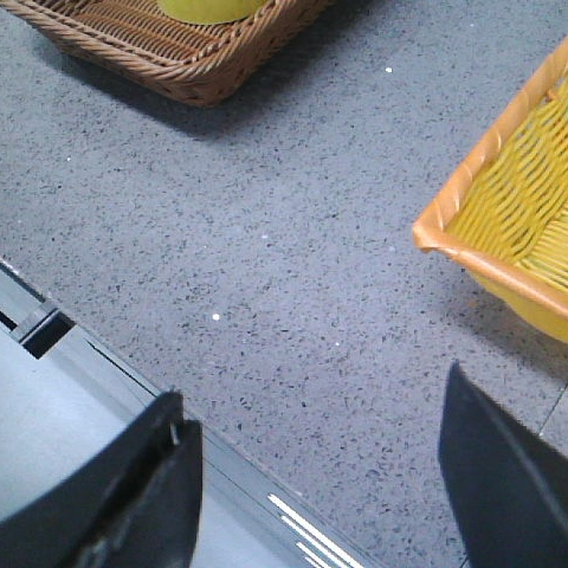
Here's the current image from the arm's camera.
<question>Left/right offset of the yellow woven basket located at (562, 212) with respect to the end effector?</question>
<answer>145 millimeters right</answer>
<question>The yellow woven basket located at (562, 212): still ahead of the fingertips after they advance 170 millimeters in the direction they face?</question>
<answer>yep</answer>
